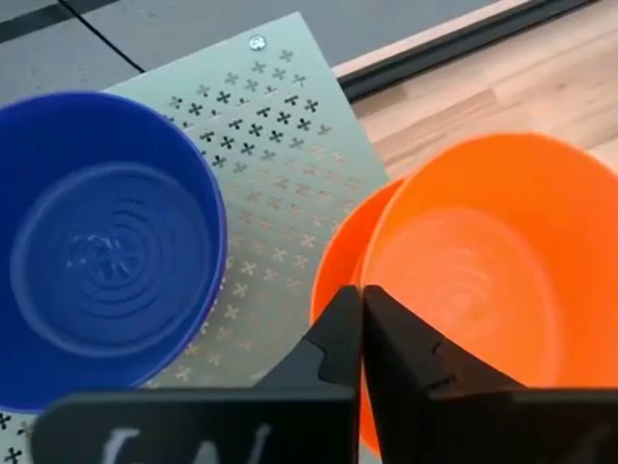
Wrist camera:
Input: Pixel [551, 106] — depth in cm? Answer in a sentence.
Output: Looking through the camera, pixel [551, 106] is about 38.6 centimetres away.
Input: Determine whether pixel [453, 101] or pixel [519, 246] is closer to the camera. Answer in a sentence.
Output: Of the two, pixel [453, 101] and pixel [519, 246], the one nearest the camera is pixel [519, 246].
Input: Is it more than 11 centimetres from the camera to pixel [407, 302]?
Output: yes
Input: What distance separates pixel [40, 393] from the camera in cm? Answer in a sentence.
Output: The scene depth at pixel [40, 393] is 15.6 centimetres.
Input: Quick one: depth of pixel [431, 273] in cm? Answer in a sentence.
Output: The distance between the lens and pixel [431, 273] is 15.5 centimetres.
